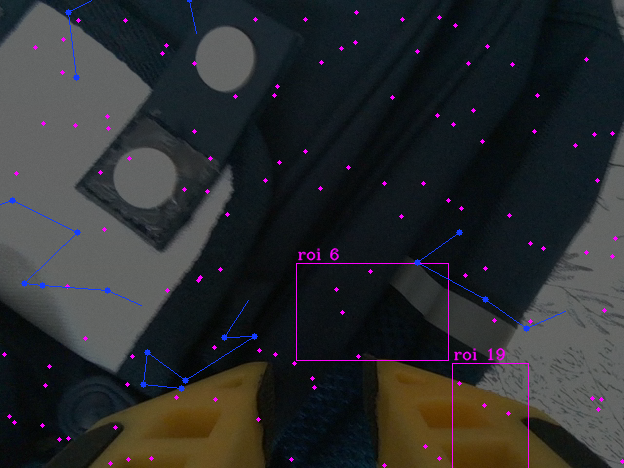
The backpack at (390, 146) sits seven centimetres from the gripper's fingertips.
